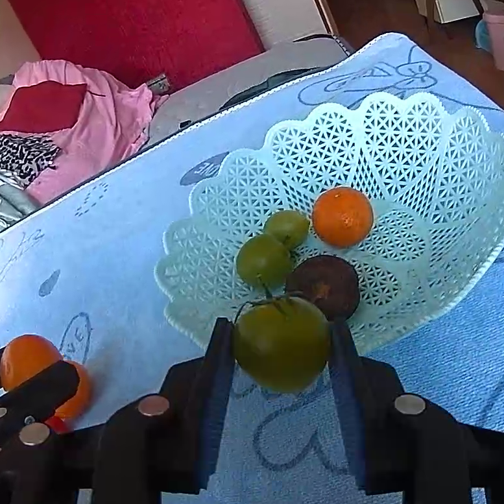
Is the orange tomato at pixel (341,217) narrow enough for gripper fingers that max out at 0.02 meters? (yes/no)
No.
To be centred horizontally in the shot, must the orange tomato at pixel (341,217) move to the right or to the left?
left
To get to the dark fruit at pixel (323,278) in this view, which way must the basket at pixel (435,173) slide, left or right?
left
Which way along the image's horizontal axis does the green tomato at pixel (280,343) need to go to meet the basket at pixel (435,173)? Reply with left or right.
right
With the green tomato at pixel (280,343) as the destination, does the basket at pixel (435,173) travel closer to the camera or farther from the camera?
closer
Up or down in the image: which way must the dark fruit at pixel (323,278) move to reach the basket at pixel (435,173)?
up
